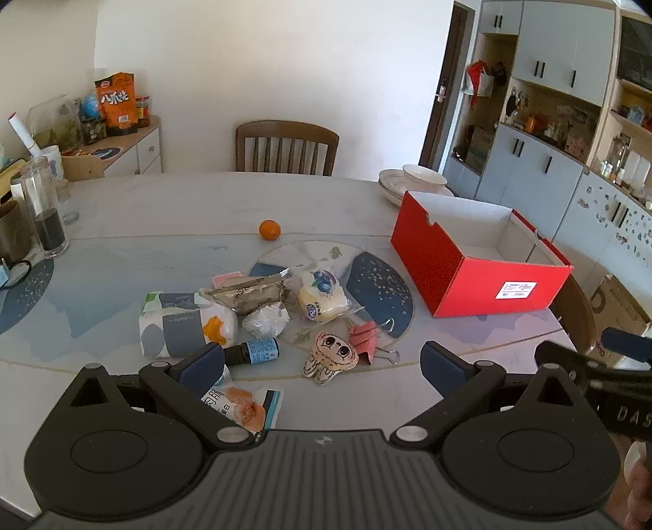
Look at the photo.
estimated depth of the tissue pack seen at 179,323 (centimetres)	29.6
which farther the cartoon plush seen at 331,357 or the orange seen at 269,230	orange
depth to the wooden chair seen at 285,147 (centimetres)	128.1
